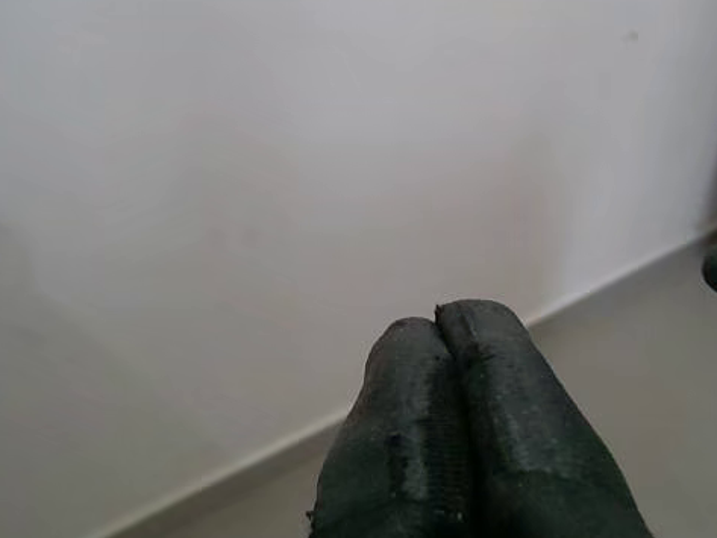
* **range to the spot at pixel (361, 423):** 6.9 centimeters
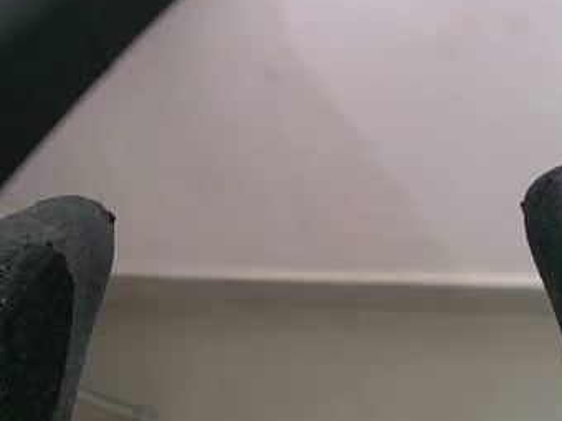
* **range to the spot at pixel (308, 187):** 90.9 centimeters
